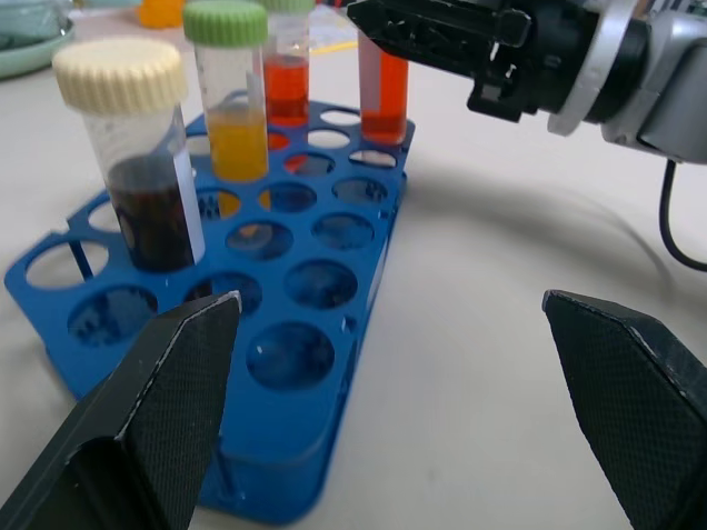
camera to point x=448, y=33 distance pls
A) 20 cm B) 91 cm C) 43 cm D) 193 cm
A
Tell me the distance from the viewpoint to point x=219, y=338.
A) 4 cm B) 9 cm C) 6 cm D) 3 cm
B
Point x=170, y=385 and point x=386, y=132: which one is nearer to the camera?
A) point x=170, y=385 B) point x=386, y=132
A
the depth at point x=387, y=23?
A) 50 cm B) 14 cm C) 21 cm D) 32 cm
C
Say the depth of point x=141, y=182.
A) 24 cm B) 15 cm
B
what is distance of point x=244, y=259 to the camera
A) 5 cm B) 12 cm C) 8 cm D) 18 cm
D
So how far is point x=170, y=385 from point x=386, y=132?
A) 38 cm B) 23 cm
B
